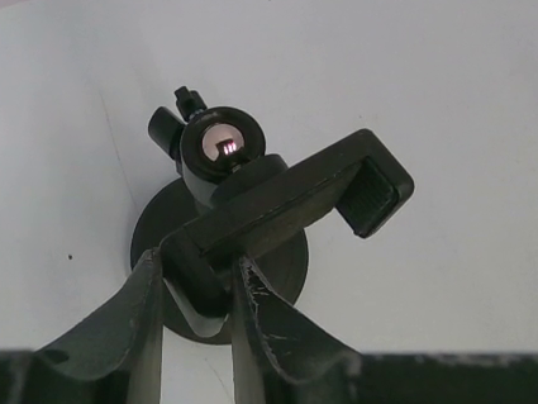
Range to the empty clamp bracket located at 304,194?
13.5cm
For alignment with the empty clamp bracket located at 304,194, would you move the gripper left or right?
right
